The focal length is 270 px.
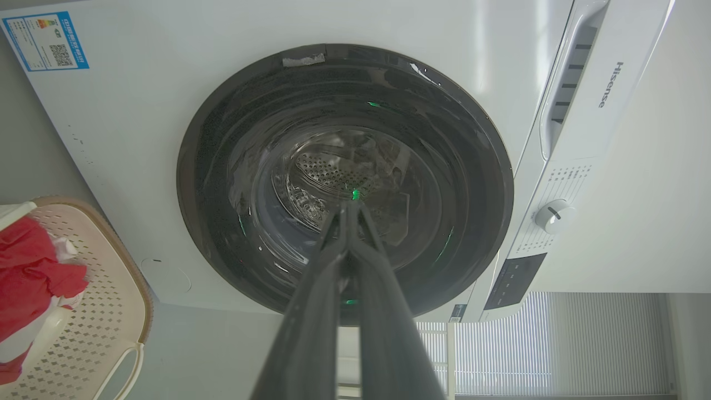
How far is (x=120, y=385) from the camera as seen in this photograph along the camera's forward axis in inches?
15.33

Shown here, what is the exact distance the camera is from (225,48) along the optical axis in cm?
32.5

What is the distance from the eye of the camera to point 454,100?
0.316 m

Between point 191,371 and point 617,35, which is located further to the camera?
point 191,371

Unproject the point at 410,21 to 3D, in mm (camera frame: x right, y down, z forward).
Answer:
(62, -187, 295)

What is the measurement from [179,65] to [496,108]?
1.340ft

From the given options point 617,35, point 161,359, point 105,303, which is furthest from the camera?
point 161,359

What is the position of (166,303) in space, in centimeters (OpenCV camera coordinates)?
(-45.3, 27.0, 64.4)

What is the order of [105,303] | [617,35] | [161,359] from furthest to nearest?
[161,359], [105,303], [617,35]

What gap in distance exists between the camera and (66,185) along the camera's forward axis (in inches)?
17.46

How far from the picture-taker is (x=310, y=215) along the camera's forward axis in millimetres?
517

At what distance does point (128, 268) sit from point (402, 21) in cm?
53.2

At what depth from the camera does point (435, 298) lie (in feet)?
1.581

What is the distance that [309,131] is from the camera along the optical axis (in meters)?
0.376

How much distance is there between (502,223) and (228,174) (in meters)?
0.411

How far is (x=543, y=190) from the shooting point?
0.418 metres

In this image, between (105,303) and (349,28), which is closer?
(349,28)

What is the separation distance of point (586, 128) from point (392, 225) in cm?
31.9

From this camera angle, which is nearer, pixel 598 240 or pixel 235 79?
pixel 235 79

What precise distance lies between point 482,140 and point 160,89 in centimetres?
43.0

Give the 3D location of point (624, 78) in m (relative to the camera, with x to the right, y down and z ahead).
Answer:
(0.342, -0.144, 0.325)

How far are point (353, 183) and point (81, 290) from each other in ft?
1.592

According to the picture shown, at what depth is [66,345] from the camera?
414mm
